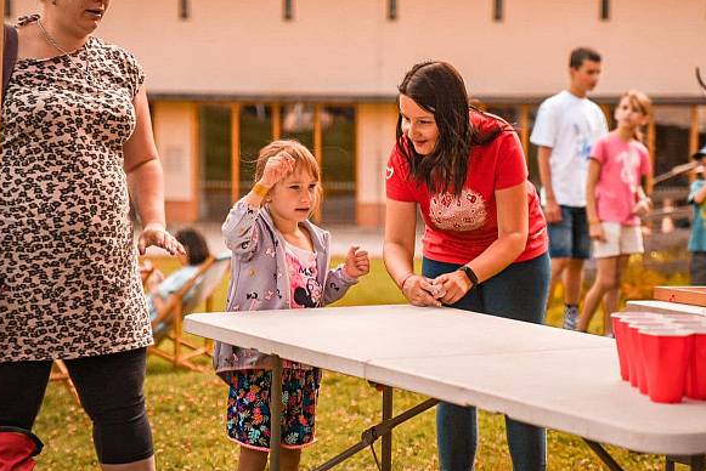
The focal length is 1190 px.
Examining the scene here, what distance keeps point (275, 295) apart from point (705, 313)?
108 cm

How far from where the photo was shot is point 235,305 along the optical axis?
10.1 feet

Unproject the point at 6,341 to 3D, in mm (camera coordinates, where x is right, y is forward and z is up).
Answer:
(-756, 2629, -232)

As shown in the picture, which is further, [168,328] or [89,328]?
[168,328]

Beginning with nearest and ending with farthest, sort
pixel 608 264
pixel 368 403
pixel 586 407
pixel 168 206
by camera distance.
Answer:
pixel 586 407 → pixel 368 403 → pixel 608 264 → pixel 168 206

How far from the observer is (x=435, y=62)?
119 inches

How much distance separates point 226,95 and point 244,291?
450 inches

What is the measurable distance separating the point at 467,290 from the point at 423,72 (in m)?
0.58

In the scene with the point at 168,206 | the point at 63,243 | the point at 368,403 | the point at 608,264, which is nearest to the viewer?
the point at 63,243

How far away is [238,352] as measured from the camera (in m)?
2.92

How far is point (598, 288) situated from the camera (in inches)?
254

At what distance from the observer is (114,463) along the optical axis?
2.81 meters

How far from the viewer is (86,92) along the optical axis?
8.79 ft

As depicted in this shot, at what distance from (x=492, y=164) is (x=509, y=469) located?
65.7 inches

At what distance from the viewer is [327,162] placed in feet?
48.2

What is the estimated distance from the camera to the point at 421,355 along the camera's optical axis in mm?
2292

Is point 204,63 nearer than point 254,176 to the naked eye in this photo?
No

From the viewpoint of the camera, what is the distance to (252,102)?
47.0 ft

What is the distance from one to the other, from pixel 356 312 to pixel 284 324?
33 centimetres

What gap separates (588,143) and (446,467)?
3.56m

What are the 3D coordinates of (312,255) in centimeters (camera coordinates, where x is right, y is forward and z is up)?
(-11, 315, -5)

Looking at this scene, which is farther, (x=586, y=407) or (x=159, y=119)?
(x=159, y=119)

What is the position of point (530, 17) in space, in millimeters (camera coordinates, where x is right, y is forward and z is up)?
(2220, 14751, 2731)
